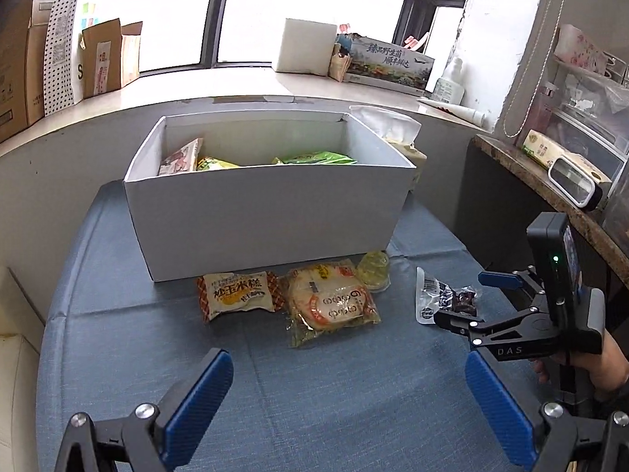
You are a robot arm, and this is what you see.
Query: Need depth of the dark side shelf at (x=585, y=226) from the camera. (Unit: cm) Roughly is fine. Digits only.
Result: 41
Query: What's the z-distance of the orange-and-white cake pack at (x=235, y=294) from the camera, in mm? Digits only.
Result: 241
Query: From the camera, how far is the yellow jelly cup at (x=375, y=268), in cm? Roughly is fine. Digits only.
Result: 30
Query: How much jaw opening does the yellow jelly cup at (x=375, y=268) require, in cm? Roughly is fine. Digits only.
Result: 4
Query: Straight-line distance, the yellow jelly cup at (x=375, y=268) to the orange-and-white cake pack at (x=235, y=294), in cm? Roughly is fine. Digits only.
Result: 15
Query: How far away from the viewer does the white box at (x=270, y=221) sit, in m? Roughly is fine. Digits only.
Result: 0.26
